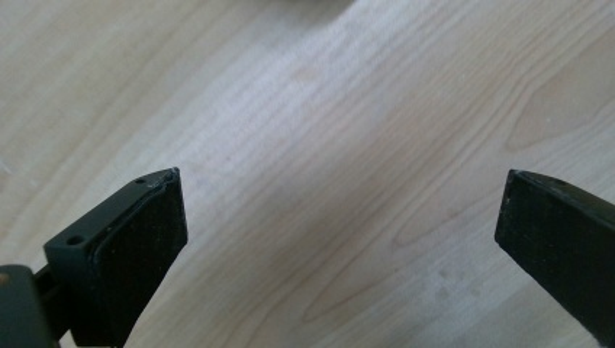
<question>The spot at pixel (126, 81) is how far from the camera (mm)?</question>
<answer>133 mm</answer>
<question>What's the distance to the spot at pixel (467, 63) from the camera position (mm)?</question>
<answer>125 mm</answer>
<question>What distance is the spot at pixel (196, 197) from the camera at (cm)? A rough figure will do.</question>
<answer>13 cm</answer>
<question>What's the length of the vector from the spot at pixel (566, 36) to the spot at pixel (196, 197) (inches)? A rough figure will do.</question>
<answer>6 in</answer>
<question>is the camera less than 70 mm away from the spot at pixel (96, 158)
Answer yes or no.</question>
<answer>no</answer>
